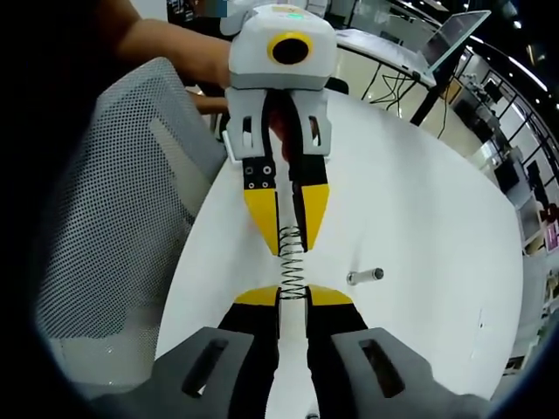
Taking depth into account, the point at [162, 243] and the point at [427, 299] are 38.2 cm apart.
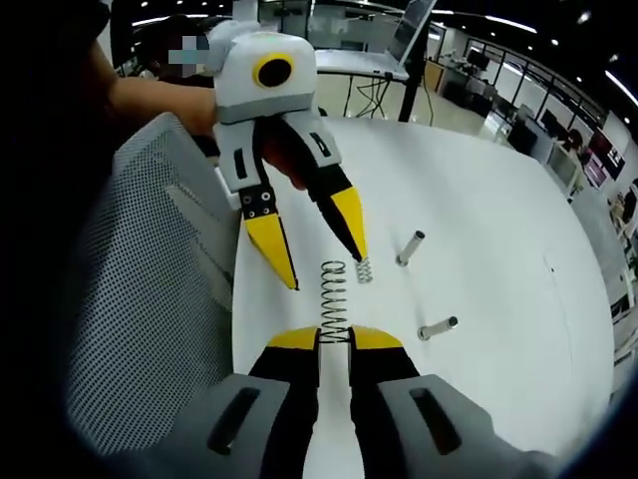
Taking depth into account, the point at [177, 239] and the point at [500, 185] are 65.1 cm apart.
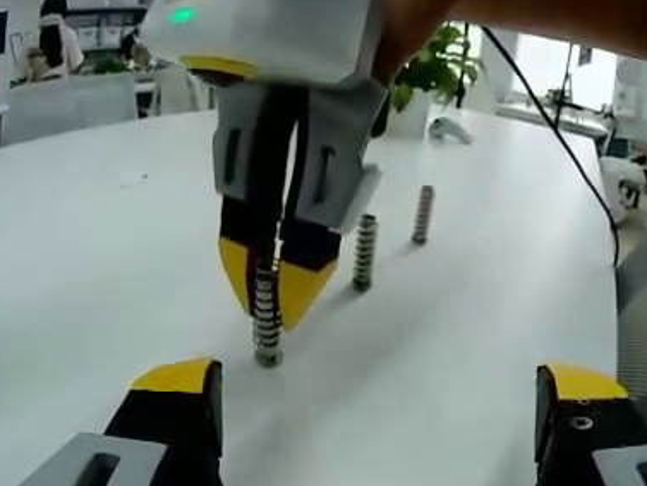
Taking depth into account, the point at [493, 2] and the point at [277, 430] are 25.0 cm apart.
